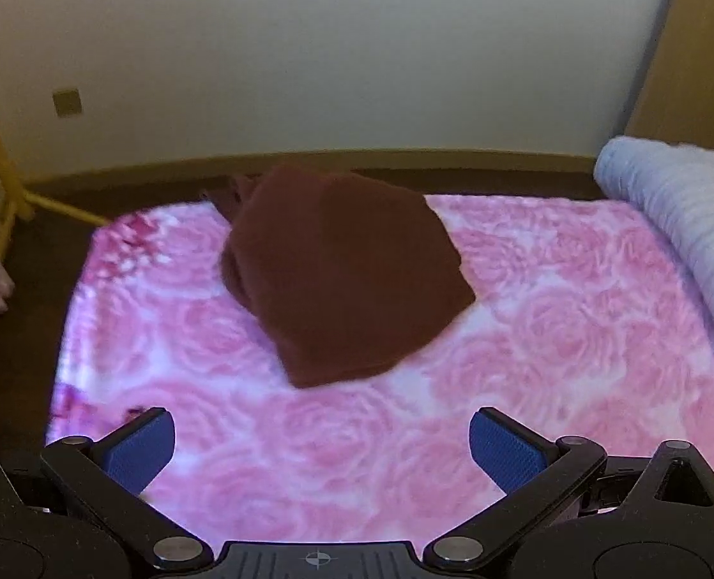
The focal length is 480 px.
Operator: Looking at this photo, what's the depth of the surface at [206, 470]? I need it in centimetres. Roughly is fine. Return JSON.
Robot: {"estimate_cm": 36}
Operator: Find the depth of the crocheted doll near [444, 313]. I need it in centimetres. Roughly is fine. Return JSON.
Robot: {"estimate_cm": null}
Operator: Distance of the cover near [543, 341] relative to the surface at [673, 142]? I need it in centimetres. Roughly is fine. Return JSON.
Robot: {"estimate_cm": 160}
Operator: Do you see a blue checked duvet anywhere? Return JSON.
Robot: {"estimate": false}
